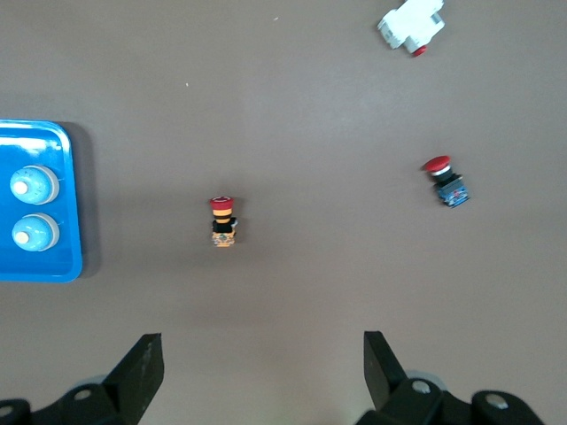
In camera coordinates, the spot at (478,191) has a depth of 22in.
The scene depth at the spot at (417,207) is 22in.
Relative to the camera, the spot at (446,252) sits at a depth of 23in.
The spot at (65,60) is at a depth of 21in.
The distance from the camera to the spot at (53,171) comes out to 22in.
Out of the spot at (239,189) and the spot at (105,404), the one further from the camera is the spot at (239,189).
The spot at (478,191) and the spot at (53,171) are 28in apart.
